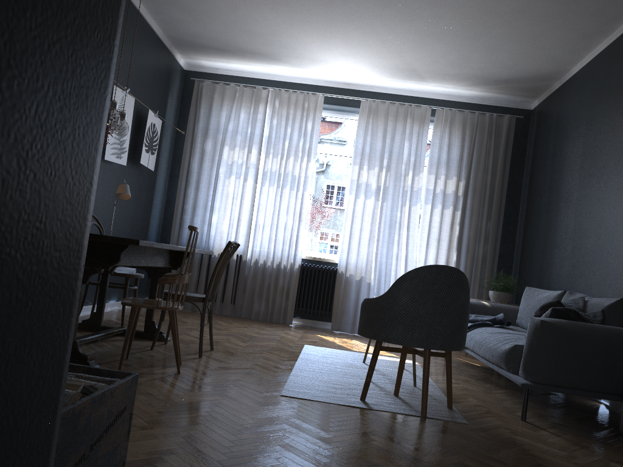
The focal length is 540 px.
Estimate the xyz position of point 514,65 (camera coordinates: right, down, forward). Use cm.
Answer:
(205, -178, 544)

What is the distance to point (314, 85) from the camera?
6665 millimetres

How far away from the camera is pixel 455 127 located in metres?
6.34

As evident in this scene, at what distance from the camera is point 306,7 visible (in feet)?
15.8

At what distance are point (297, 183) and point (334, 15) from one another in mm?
2055

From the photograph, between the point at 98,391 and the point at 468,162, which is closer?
the point at 98,391

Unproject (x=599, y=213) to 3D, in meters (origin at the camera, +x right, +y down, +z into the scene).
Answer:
(2.35, -0.24, 4.40)

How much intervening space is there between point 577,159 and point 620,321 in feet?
7.11

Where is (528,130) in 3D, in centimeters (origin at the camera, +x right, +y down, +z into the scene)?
(261, -134, 649)

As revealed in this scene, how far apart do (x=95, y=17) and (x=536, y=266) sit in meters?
5.50

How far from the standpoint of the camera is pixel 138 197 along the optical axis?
5.84 metres

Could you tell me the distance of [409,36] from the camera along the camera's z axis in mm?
5122

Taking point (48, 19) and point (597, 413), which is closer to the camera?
point (48, 19)

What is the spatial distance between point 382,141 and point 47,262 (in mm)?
5801

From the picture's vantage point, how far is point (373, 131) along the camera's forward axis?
637cm

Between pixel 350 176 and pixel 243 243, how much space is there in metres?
1.51

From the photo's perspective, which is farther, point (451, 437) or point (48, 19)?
point (451, 437)

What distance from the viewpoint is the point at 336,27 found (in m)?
5.13

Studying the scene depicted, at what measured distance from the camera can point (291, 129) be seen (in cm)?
642

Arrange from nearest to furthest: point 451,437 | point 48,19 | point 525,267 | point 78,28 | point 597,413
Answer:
1. point 48,19
2. point 78,28
3. point 451,437
4. point 597,413
5. point 525,267

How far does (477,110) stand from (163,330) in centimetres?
446

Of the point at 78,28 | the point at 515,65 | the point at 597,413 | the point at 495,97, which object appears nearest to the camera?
the point at 78,28

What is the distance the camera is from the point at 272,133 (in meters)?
6.48
